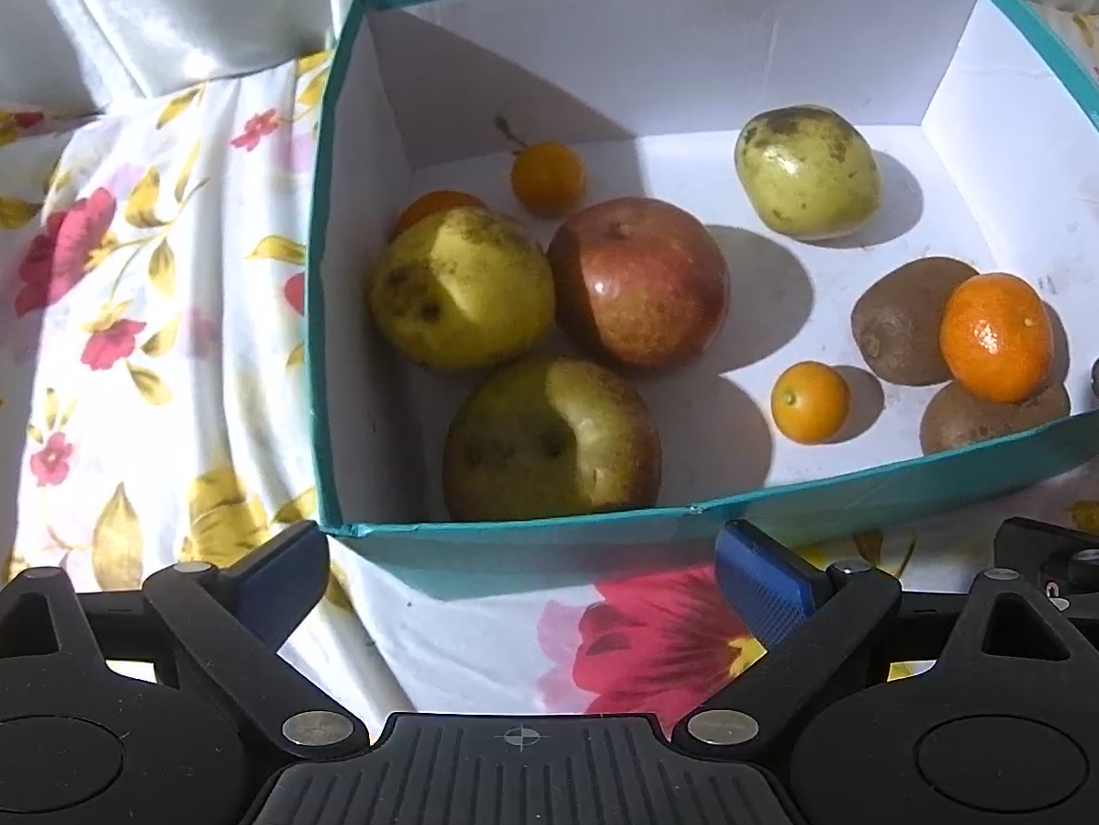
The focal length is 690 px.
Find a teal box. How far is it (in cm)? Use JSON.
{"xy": [517, 537], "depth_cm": 14.7}
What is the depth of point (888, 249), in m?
0.278
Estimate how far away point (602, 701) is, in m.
0.212
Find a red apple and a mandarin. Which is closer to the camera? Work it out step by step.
Red apple: at (642, 280), depth ≈ 21.7 cm
Mandarin: at (995, 335), depth ≈ 18.9 cm
Comparison: 18.9 < 21.7
Closer to the camera: mandarin
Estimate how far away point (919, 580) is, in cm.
21.6
